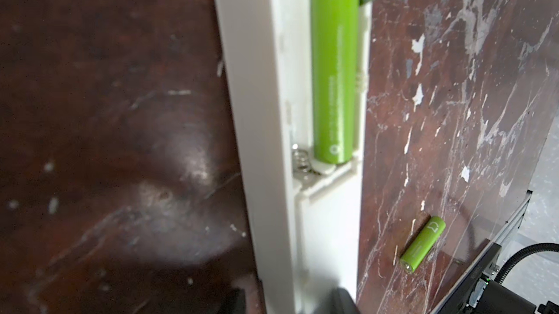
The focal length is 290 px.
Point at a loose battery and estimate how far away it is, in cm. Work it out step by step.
Pixel: (423, 243)
Edges: (404, 268), (441, 219)
Size in pixels = sqrt((441 - 404)^2 + (268 - 219)^2) = 61 px
Physical size: about 4.3 cm
Depth = focal length * physical size / size in pixels = 290 * 4.3 / 61 = 20.4 cm
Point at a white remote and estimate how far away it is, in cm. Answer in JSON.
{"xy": [260, 106], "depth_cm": 6.8}
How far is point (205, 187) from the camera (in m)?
0.078
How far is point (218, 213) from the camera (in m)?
0.084
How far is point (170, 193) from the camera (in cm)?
7.2
